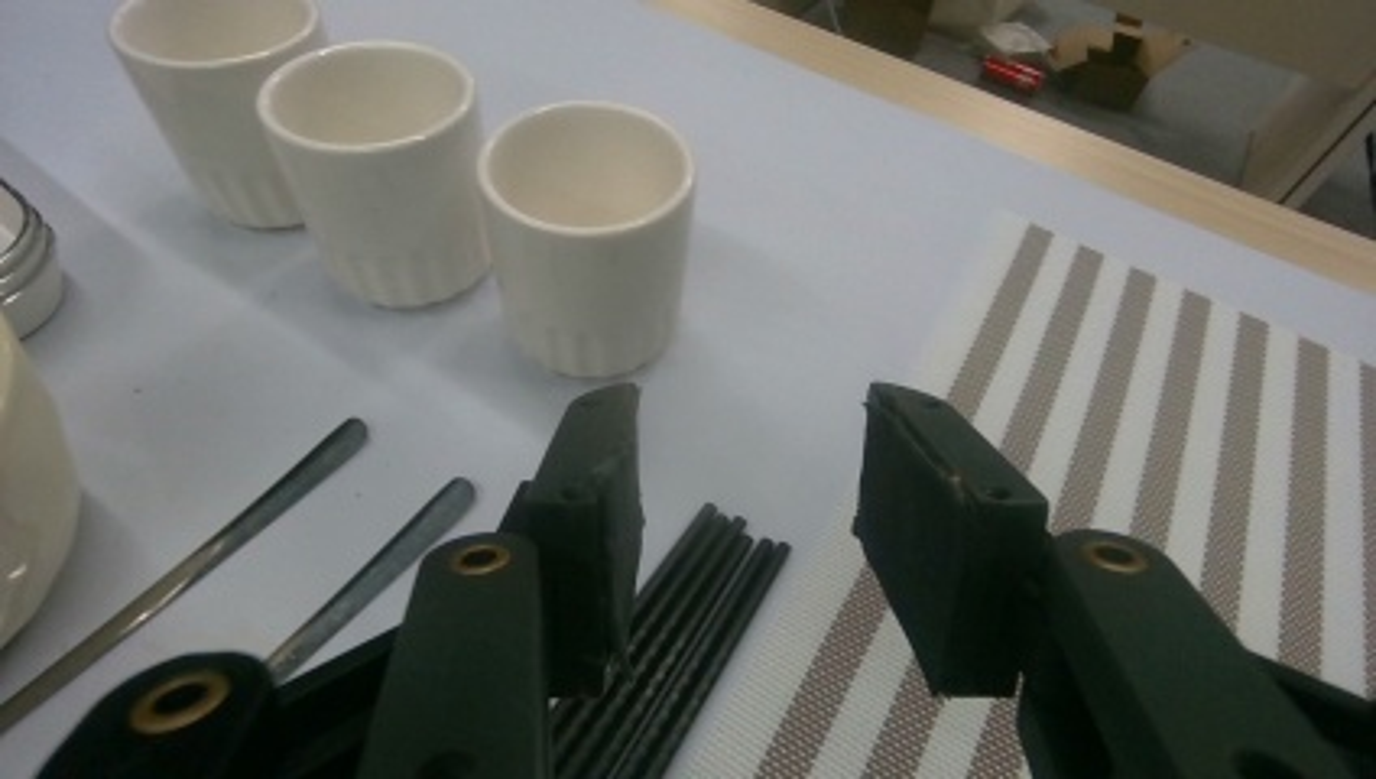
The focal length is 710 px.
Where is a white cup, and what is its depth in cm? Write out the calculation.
Pixel: (371, 105)
Opposite edges: (369, 43), (376, 302)
Span in the image = √((376 − 369)² + (302 − 43)²) = 259 px
Actual span ≈ 8.4 cm
Distance = focal length × actual span ÷ span in the image = 710 × 8.4 ÷ 259 = 23.0 cm
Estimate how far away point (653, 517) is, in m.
0.210
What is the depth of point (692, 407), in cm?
23.7
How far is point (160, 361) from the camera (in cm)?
22.9
